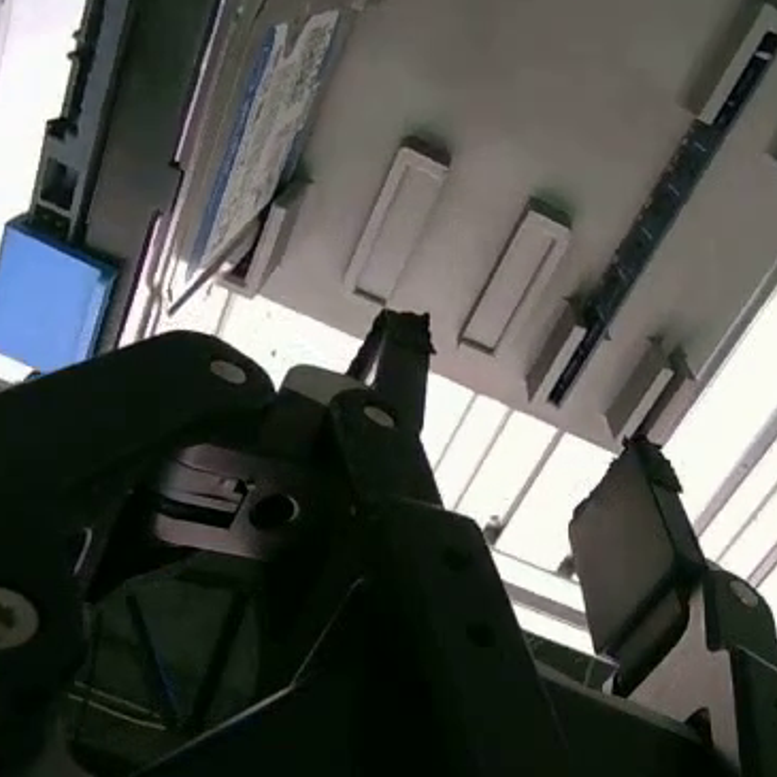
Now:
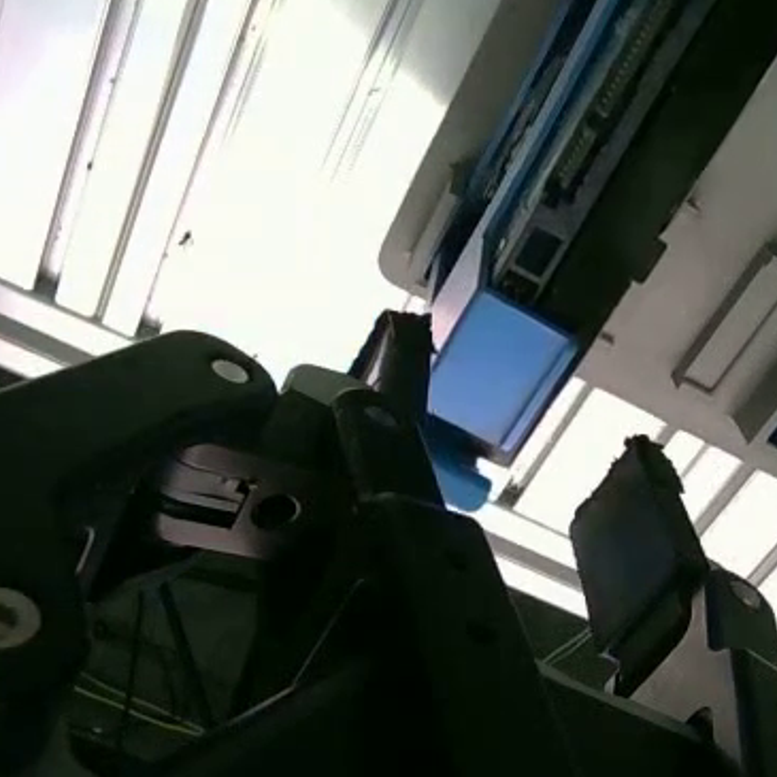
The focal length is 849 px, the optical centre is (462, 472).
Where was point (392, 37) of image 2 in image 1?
hidden
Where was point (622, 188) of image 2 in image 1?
[126, 128]
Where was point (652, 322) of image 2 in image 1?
[429, 285]
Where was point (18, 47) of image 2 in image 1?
out of view
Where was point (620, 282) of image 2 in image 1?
[153, 224]
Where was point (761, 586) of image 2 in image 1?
hidden
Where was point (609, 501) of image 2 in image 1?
on the gripper
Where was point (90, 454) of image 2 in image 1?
on the gripper
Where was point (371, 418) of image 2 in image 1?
on the gripper
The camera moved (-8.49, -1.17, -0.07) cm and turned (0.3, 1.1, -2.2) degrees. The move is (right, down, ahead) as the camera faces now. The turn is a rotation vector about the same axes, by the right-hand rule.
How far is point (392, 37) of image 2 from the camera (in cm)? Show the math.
Same point in image 1: hidden, so can't triangulate
Estimated depth ≈ 27.1 cm
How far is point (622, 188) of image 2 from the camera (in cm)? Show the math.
Same point in image 1: (126, 128)
Lens distortion: small
Without the rotation = (126, 128) rotated by (-0.3, -1.1, 2.2) degrees = (121, 118)
Parallax in x = 121 − 622 = -501 px
Pixels from centre = 121 − 462 = -341 px
Depth = (focal length × move right − pixels from centre × move ahead) ÷ parallax = (849 × (-8.49) − (-341) × (-0.07)) ÷ (-501) = (-7208.01 − 23.87) ÷ (-501) = -7231.88 ÷ (-501) = 14.4 cm
